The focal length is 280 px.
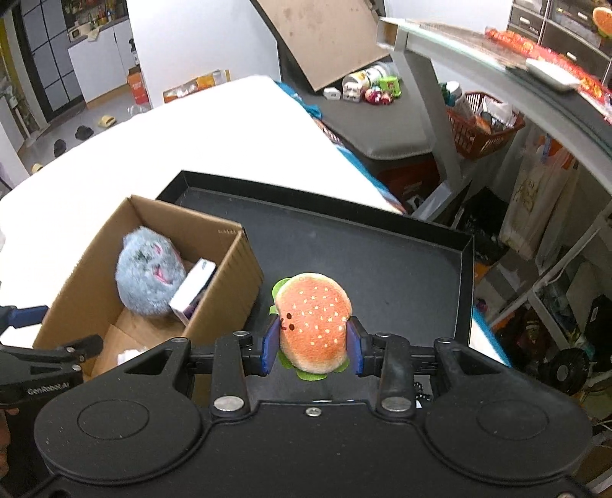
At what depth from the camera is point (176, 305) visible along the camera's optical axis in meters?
0.20

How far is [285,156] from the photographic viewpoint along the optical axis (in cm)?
43.8

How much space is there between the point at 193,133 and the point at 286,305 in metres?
0.51

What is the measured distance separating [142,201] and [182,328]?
140mm

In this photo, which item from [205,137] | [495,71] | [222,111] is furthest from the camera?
[222,111]

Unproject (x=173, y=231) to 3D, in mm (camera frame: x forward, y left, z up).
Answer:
(267, 144, 24)

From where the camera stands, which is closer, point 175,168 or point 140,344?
point 140,344

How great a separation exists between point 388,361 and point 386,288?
0.23 metres

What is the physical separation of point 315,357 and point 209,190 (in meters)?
0.34

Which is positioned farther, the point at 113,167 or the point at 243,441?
the point at 113,167

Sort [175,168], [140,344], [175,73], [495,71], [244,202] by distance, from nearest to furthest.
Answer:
[495,71] < [140,344] < [244,202] < [175,168] < [175,73]

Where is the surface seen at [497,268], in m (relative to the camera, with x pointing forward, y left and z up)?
(0.782, -0.598, -0.045)

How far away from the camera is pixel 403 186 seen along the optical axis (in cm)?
68.8

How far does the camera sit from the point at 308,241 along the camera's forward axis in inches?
13.36

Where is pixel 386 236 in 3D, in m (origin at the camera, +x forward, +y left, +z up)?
(0.339, -0.090, 0.022)

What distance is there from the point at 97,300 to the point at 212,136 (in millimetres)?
379

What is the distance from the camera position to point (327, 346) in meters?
0.13

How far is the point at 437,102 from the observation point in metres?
0.37

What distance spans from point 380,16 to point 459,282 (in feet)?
2.70

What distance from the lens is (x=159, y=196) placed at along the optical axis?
35.4 centimetres

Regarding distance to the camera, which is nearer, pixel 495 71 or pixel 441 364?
pixel 441 364

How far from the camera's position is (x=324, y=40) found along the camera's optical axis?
0.60 m

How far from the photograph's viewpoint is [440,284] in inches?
11.81
